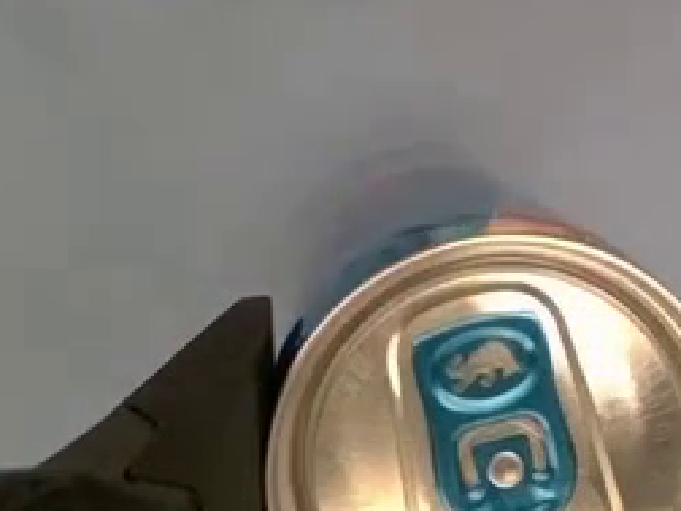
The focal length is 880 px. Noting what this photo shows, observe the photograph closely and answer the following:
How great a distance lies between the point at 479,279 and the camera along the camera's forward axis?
9.7cm

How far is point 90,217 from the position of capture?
23.9 centimetres

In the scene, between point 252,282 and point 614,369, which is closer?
point 614,369

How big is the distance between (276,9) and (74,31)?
0.173 feet

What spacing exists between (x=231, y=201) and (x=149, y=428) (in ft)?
0.57

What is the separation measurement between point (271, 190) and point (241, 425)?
0.17 metres

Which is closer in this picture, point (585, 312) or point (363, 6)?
point (585, 312)

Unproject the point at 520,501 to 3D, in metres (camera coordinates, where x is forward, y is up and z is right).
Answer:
(0.096, -0.027, 0.020)

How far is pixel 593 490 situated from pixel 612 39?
18.8 cm

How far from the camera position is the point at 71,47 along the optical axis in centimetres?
23.0

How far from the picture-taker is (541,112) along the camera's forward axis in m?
0.25

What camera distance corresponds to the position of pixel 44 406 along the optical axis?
0.25 m

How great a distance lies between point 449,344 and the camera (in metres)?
0.10

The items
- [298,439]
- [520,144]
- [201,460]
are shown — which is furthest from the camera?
[520,144]

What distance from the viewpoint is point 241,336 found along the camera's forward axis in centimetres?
9.6

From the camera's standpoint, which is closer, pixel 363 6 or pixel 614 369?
pixel 614 369

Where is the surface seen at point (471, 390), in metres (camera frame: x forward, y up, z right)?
(0.098, -0.015, 0.015)

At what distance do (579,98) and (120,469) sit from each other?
0.22 m

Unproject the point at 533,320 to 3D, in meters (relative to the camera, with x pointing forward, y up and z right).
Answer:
(0.097, -0.007, 0.022)

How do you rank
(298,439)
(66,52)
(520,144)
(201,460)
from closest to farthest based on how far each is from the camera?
(201,460) < (298,439) < (66,52) < (520,144)

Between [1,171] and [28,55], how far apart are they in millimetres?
31

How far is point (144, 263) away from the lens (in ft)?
0.80

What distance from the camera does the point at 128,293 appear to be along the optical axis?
0.803 ft
